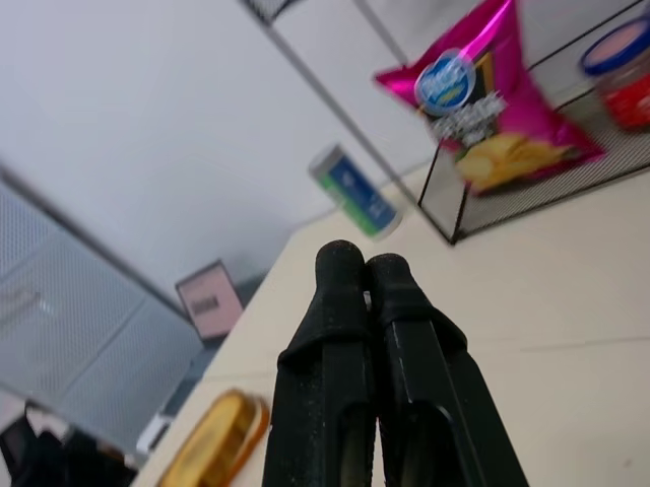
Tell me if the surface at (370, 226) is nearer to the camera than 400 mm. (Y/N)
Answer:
N
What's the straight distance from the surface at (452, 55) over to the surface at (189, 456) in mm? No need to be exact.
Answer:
510
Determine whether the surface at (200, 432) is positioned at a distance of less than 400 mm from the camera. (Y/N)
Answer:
N
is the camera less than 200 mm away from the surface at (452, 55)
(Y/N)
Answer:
N
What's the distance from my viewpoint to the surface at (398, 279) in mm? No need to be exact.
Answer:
85
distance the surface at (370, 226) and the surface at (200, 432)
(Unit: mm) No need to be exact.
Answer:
347
